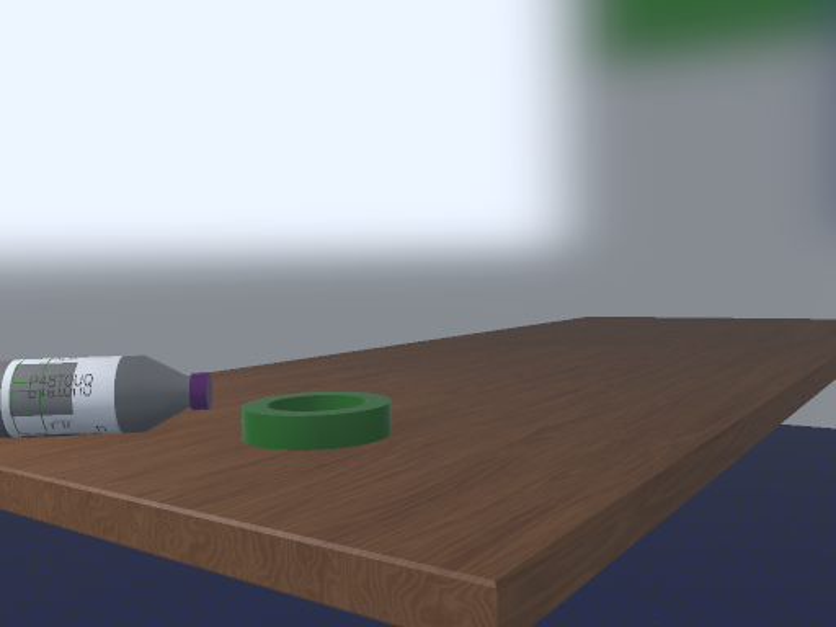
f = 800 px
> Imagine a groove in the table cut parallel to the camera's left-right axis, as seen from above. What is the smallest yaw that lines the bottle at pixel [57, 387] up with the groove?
roughly 6°
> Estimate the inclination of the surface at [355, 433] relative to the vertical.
roughly 0°
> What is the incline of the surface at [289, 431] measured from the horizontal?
roughly 90°
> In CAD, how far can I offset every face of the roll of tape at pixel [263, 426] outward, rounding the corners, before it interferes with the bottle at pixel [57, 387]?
roughly 34 mm
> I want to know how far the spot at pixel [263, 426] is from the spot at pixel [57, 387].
roughly 169 mm
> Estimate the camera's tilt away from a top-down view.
roughly 87°
